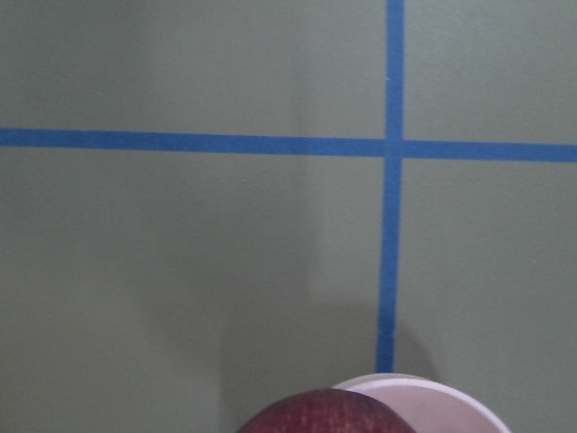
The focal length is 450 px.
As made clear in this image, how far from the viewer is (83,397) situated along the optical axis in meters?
0.242

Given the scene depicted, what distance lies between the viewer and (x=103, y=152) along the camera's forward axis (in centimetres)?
24.7

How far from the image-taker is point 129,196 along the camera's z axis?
0.810 feet

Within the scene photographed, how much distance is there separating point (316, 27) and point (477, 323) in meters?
0.185

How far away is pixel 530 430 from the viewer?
9.56 inches

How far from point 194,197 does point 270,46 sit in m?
0.093

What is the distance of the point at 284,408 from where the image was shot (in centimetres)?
15.7

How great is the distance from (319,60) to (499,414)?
0.218m

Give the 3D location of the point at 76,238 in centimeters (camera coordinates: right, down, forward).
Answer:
(-11.4, 1.2, 24.5)

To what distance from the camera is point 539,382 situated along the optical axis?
24.4 centimetres

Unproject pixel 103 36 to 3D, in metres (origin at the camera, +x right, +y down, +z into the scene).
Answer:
(-0.101, -0.098, 0.249)

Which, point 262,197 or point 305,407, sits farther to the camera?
point 262,197

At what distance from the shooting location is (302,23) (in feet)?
0.820

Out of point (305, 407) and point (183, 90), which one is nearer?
point (305, 407)

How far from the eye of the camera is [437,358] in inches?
9.61

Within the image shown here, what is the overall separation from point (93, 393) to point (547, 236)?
26.1 cm

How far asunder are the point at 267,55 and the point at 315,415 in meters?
0.185

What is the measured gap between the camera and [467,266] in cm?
24.6

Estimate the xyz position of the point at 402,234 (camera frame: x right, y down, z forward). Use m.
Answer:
(0.062, 0.010, 0.246)

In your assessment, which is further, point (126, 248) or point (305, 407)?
point (126, 248)

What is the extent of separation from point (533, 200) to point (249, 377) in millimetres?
183
